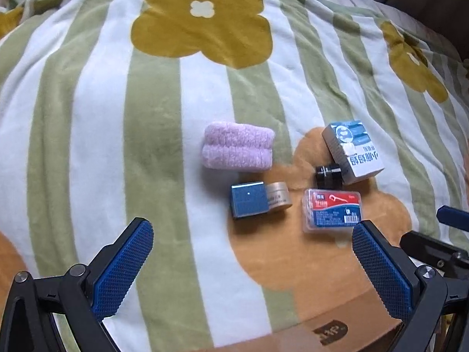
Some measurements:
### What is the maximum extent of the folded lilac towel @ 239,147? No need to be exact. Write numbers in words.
eight centimetres

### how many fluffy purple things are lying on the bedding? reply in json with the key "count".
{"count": 1}

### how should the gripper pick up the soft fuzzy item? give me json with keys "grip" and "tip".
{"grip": "gentle", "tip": "close the jaws around its sides and let it squish a little before lifting"}

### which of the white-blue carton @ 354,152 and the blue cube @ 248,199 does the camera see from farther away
the white-blue carton

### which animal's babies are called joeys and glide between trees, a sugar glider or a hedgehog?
that's the sugar glider, a small gliding marsupial.

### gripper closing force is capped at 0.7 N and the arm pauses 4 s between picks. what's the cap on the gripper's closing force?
the closing force is capped at 0.7 N.

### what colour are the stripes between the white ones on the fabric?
light olive green

